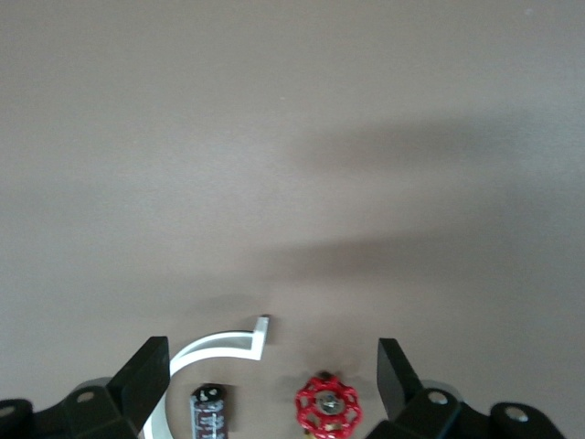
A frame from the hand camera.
Query: Compared with the red valve, which side is the white curved bracket on in the image, left or right?
a: left b: right
Result: a
Query: Which way across the photo must the red valve be dragged so that it reaches the small black capacitor? Choose right or left.
a: left b: right
Result: a
Query: moving the gripper 0.06 m forward: do the fingertips end up past the white curved bracket?
a: No b: Yes
Result: a
Query: In which vertical direction within the image would the gripper move toward the red valve?
a: down b: up
Result: a
